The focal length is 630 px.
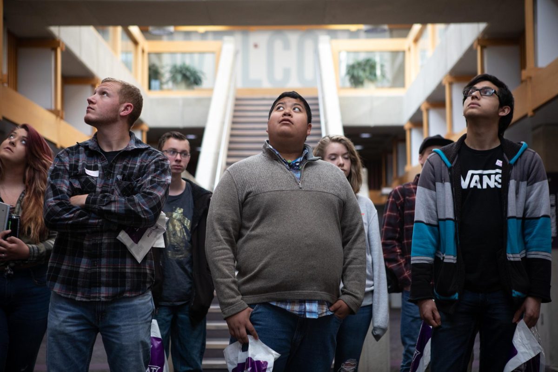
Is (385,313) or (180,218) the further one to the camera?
(180,218)

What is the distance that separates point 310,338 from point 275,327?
190 millimetres

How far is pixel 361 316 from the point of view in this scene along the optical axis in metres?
3.59

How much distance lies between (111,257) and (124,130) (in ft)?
2.07

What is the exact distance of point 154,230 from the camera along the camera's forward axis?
2867 millimetres

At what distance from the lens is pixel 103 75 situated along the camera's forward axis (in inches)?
587

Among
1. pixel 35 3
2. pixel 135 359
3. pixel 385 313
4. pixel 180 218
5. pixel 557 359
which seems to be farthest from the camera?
pixel 35 3

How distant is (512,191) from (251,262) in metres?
1.20

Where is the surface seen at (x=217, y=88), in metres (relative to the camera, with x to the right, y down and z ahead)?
(-1.45, -2.31, 14.93)

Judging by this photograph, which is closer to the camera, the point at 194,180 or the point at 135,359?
the point at 135,359

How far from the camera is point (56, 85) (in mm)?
11852

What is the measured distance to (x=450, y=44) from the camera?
13.2 metres

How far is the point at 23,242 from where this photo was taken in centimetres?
338

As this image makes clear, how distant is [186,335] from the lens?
13.8ft

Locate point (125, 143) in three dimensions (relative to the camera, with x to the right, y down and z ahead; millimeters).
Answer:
(-723, -198, 2988)

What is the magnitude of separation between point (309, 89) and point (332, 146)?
1669 centimetres

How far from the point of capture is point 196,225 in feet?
13.8

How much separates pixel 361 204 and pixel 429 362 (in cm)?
125

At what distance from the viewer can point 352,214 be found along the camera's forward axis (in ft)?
9.83

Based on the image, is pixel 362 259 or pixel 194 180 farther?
pixel 194 180

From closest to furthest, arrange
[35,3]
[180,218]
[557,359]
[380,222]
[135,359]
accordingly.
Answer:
1. [135,359]
2. [180,218]
3. [557,359]
4. [35,3]
5. [380,222]

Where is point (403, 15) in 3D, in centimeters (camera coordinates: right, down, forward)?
(173, -236, 878)

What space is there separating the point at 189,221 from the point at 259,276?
5.47ft
